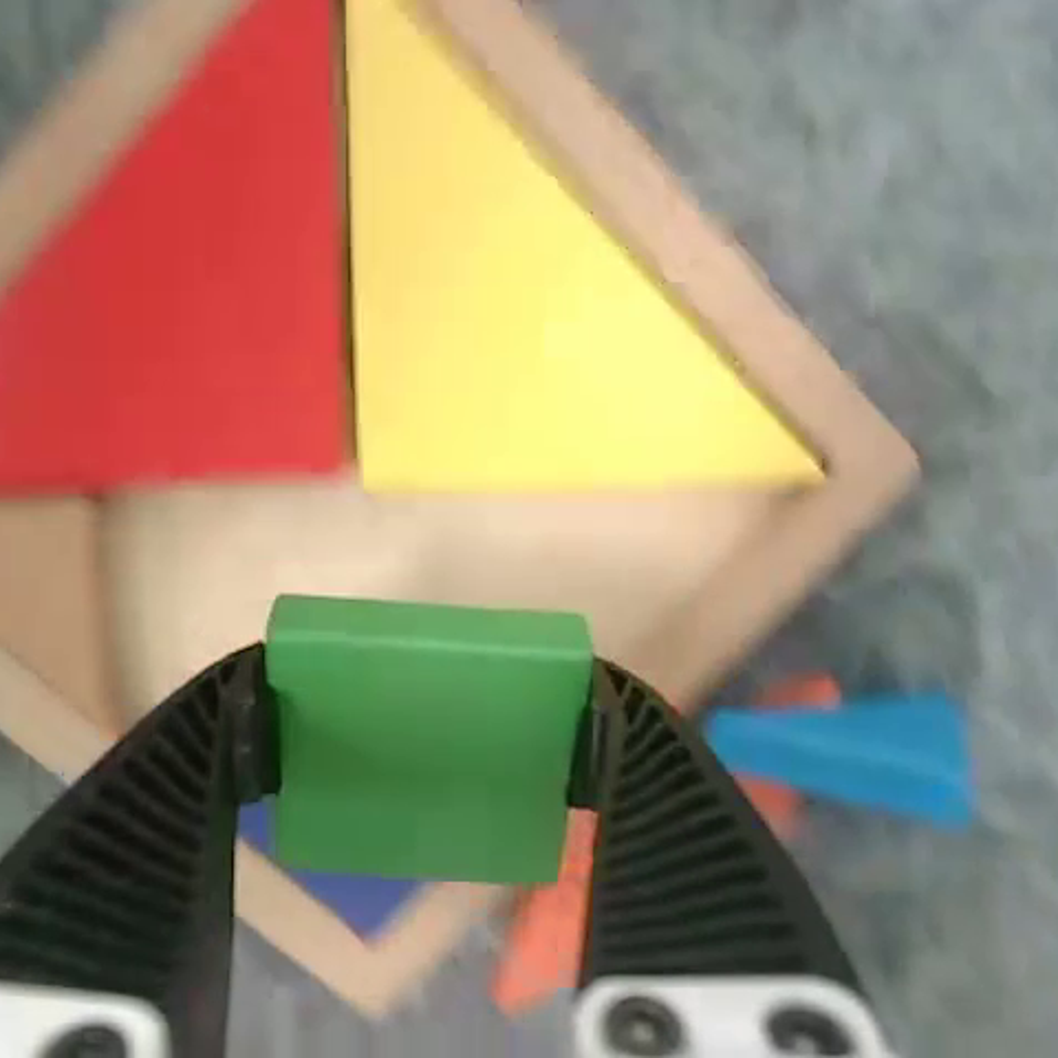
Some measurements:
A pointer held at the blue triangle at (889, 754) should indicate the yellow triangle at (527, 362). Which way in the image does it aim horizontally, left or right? Left
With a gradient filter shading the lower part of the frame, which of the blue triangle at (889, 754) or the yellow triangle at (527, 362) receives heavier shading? The blue triangle
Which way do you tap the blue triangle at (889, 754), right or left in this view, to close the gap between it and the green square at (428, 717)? Left
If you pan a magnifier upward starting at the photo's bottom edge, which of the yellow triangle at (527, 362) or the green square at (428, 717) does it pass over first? The green square
